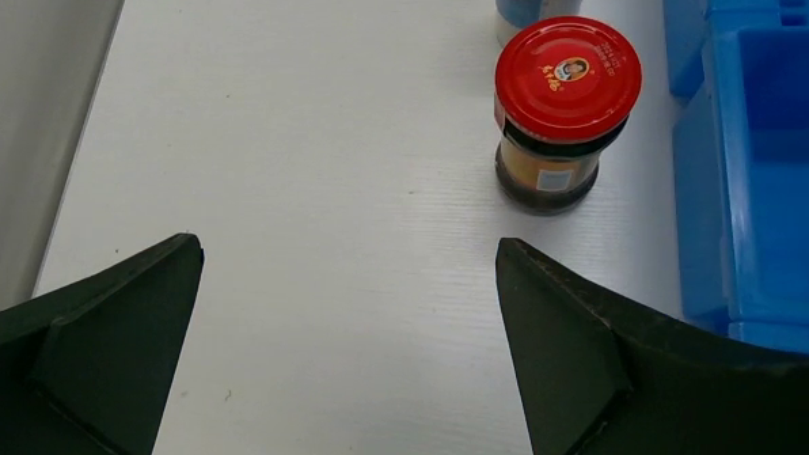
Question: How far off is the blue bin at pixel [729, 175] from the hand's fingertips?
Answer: 196 millimetres

